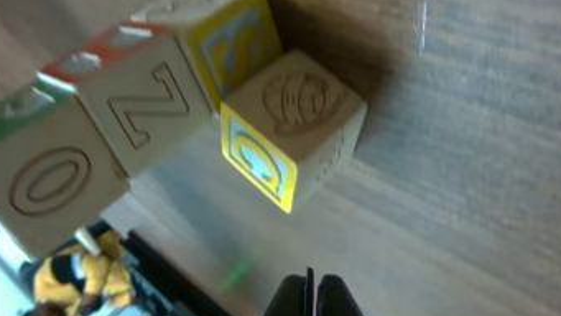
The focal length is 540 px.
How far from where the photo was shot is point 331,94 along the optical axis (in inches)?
5.85

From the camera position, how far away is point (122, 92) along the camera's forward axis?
0.136 metres

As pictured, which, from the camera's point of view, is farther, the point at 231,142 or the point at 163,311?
the point at 163,311

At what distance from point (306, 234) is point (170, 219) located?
0.211 meters

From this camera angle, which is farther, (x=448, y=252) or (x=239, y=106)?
(x=448, y=252)

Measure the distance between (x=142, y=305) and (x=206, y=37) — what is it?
501 mm

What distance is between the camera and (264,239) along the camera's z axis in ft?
0.962

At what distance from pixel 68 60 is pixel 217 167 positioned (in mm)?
136

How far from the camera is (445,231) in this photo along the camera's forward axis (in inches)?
6.42

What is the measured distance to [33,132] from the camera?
0.125m

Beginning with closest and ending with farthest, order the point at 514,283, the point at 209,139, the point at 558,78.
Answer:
1. the point at 558,78
2. the point at 514,283
3. the point at 209,139

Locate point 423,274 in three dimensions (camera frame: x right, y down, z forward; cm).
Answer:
(5.1, 4.1, 19.0)

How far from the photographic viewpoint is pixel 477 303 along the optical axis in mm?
176

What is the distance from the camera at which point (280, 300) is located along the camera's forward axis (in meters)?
0.083

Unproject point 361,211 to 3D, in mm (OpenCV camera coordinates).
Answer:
(29, 19, 195)

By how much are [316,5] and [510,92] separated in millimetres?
56

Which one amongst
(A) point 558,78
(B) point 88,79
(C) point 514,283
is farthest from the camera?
(C) point 514,283

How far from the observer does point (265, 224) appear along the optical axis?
0.278 meters

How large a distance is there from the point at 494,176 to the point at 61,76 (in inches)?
4.41

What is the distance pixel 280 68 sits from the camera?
155 millimetres

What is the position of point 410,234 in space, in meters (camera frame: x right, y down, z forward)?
(0.044, 0.025, 0.179)

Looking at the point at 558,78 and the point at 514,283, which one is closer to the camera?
the point at 558,78
